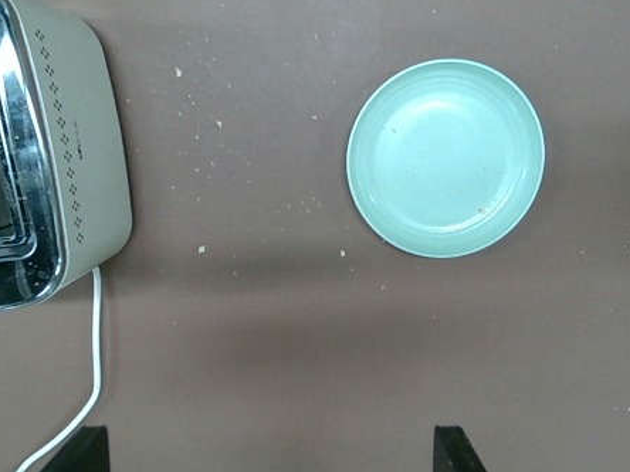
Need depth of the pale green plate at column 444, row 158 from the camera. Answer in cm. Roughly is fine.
Maybe 57 centimeters.
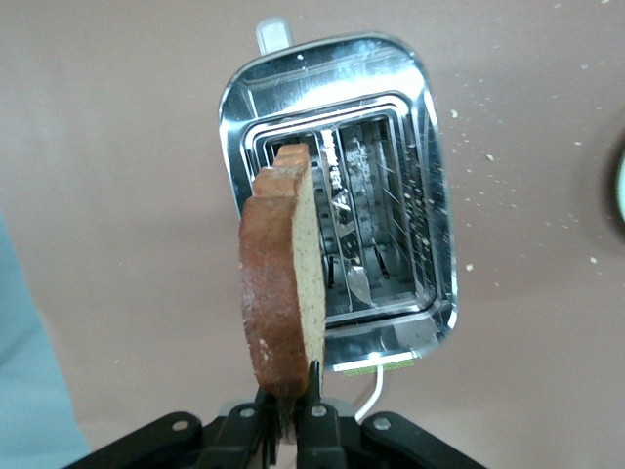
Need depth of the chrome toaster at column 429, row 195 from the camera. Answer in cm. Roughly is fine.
Maybe 27 centimeters.
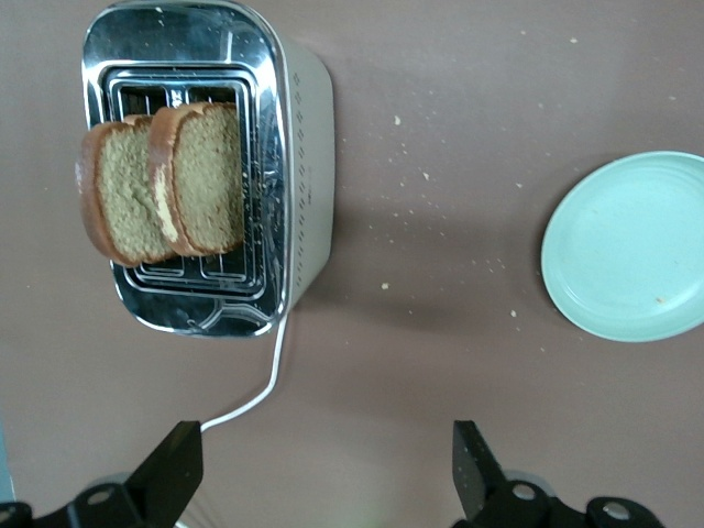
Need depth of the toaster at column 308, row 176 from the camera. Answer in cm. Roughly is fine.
Maybe 36 centimeters.
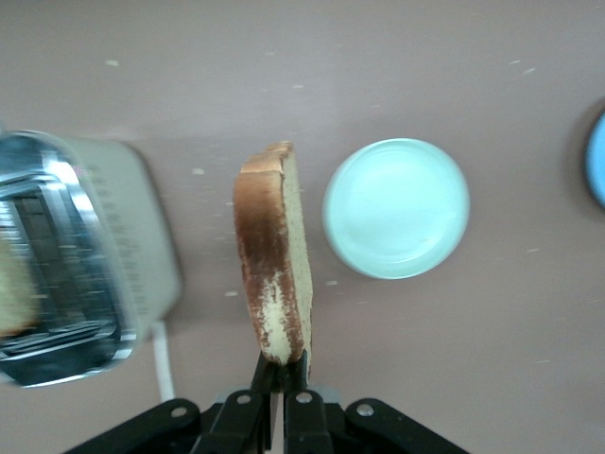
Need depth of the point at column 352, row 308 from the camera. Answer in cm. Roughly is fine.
Maybe 56 centimeters.
